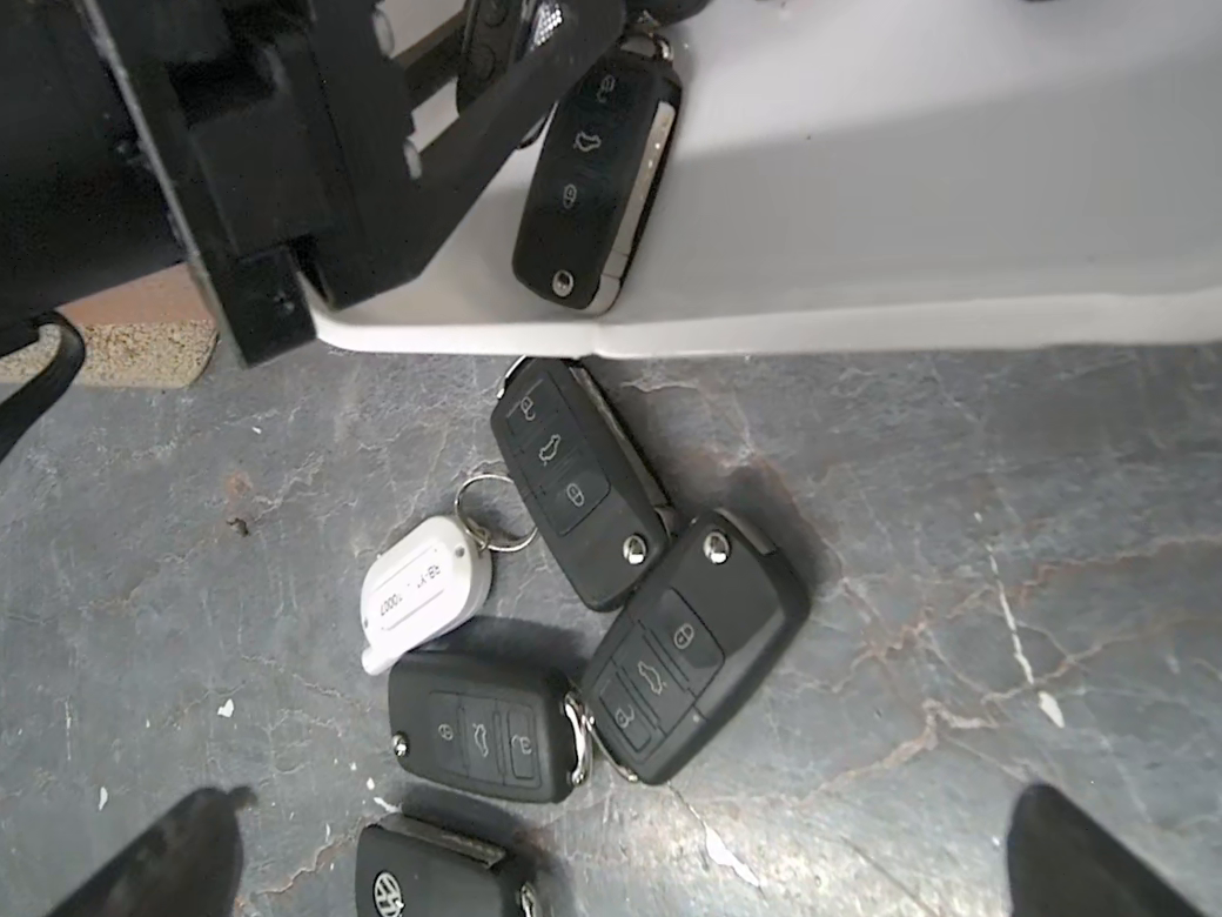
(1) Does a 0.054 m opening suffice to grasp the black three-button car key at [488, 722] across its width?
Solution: yes
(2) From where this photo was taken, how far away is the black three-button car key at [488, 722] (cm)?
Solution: Its depth is about 21 cm.
